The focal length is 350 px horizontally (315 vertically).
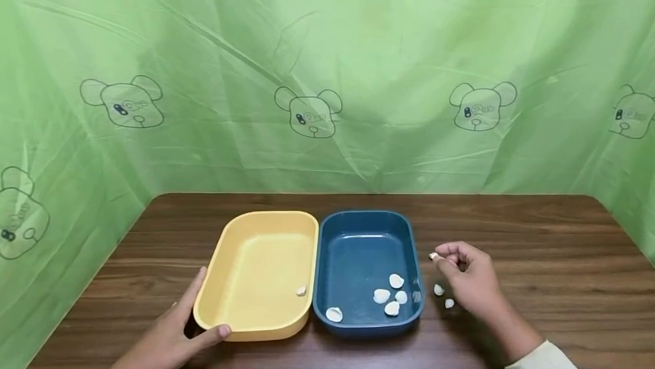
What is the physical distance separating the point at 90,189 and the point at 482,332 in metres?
0.69

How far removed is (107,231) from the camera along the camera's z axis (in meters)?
0.70

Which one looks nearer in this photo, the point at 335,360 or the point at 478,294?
the point at 478,294

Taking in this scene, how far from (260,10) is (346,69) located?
0.519 feet

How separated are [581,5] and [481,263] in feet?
1.51

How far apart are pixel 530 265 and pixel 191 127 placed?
0.69m

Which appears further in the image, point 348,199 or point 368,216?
point 348,199

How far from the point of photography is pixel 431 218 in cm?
73.3

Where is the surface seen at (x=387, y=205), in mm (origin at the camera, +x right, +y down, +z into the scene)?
(137, 52, 790)

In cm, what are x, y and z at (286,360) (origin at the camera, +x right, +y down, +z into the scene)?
(-5.5, 27.8, 53.1)

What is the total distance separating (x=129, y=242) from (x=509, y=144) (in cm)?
77.1

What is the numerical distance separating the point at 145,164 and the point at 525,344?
73.9 centimetres

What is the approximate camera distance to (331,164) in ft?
2.43

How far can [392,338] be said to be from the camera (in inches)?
21.22

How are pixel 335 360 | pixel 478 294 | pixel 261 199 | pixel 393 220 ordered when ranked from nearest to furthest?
pixel 478 294, pixel 335 360, pixel 393 220, pixel 261 199

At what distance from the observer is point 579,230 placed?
26.08 inches

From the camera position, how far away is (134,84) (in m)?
0.66

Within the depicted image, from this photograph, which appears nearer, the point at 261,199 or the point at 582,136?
the point at 582,136

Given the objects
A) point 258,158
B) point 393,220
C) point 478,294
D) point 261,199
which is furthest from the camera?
point 261,199

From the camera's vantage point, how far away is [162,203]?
82.3 cm

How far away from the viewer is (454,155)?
704 millimetres

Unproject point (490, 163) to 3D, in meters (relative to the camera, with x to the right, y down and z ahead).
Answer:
(0.342, -0.048, 0.702)

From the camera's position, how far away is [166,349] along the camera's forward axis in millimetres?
478
